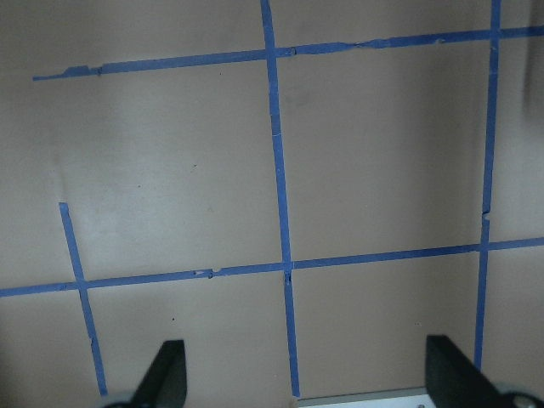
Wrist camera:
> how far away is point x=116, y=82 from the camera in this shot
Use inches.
Close to 16.3 inches.
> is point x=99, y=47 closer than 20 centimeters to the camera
no
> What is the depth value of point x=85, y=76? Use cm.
Around 41.2 centimeters.
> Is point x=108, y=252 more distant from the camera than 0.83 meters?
no
